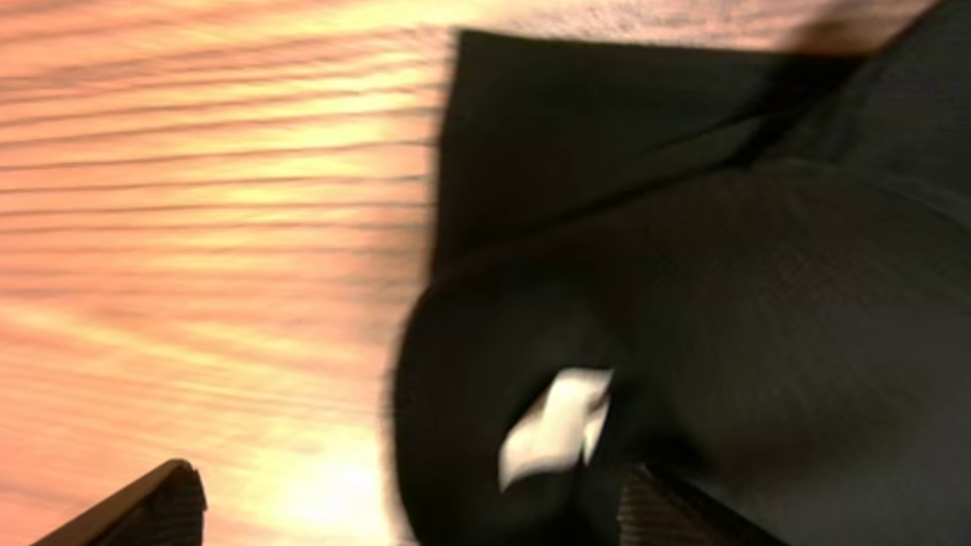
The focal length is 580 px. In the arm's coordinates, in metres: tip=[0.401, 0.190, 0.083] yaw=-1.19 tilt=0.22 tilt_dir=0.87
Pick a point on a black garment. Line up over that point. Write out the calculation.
Black garment: pixel (639, 200)
Going straight down, the gripper lands at: (442, 325)
Error right in the picture ≈ 0.055 m
Error up in the picture ≈ 0.040 m
Picture right, in the arm's axes = (cos(yaw), sin(yaw)) = (cos(-1.19), sin(-1.19)) = (0.372, -0.928)
Picture up, in the arm's axes = (-sin(yaw), cos(yaw)) = (0.928, 0.372)
Move = error right × picture right + error up × picture up = 0.055 × (0.372, -0.928) + 0.040 × (0.928, 0.372) = (0.058, -0.036) m
Goal = tip + move = (0.401, 0.190) + (0.058, -0.036) = (0.459, 0.154) m
Length of the move = √(0.058² + (-0.036)²) = 0.068 m
Already lined up (within 0.02 m)? 0.068 ≥ 0.02, so no
